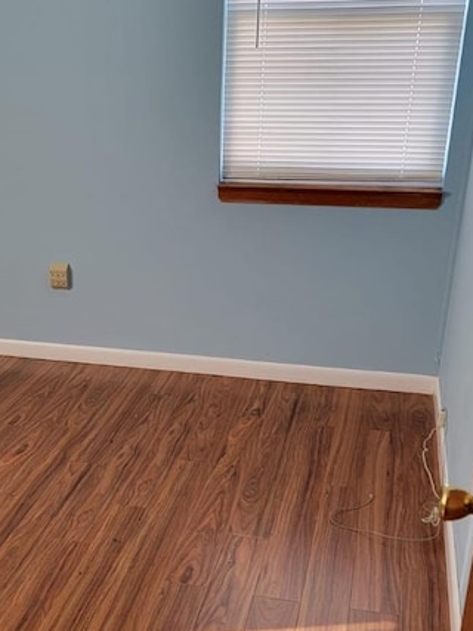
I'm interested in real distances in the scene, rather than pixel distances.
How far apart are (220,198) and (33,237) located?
32.8 inches

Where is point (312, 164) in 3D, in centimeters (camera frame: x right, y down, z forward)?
(28, -56, 320)

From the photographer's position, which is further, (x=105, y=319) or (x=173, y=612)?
(x=105, y=319)

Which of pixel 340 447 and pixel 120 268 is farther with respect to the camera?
pixel 120 268

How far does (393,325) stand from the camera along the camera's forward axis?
10.8 ft

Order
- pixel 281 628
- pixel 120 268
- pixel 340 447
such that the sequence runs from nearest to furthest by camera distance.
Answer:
pixel 281 628 < pixel 340 447 < pixel 120 268

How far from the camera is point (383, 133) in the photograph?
3.14 m

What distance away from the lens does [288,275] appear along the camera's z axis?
3306 mm

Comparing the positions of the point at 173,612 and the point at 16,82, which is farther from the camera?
the point at 16,82

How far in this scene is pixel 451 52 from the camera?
9.96ft

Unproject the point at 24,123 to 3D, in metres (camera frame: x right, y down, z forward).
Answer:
(-0.86, -0.77, 3.34)

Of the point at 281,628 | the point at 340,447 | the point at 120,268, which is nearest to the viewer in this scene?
the point at 281,628

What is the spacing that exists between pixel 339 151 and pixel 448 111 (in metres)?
0.40

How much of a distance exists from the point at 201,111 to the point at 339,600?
195 centimetres

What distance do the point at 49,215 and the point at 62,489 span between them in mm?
1350

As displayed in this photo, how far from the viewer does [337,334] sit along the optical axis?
333 centimetres

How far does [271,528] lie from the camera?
2.34 metres

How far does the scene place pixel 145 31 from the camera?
3.18 meters

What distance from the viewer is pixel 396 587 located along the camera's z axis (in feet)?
6.90

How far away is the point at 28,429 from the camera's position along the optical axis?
9.58 ft

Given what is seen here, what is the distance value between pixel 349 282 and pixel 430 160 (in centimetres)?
53

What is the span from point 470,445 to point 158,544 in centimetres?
89

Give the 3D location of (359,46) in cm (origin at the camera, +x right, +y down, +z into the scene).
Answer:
(43, -95, 306)
